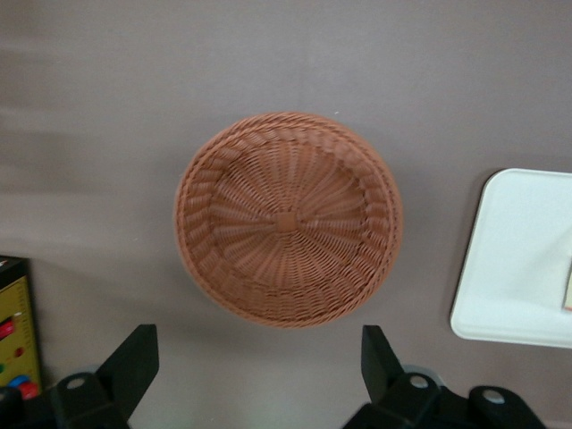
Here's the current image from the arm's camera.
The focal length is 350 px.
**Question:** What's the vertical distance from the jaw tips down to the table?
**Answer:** approx. 33.7 centimeters

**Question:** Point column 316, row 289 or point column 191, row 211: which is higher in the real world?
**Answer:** point column 191, row 211

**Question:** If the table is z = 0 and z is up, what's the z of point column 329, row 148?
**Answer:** approx. 2.6 centimeters

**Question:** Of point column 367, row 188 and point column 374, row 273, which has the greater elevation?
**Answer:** point column 374, row 273

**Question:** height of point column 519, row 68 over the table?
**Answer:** approx. 0.0 centimeters

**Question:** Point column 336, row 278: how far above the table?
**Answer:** approx. 1.7 centimeters

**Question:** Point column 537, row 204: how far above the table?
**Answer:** approx. 0.0 centimeters

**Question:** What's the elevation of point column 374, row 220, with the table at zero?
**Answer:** approx. 2.8 centimeters

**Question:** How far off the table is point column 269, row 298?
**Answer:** approx. 2.4 centimeters

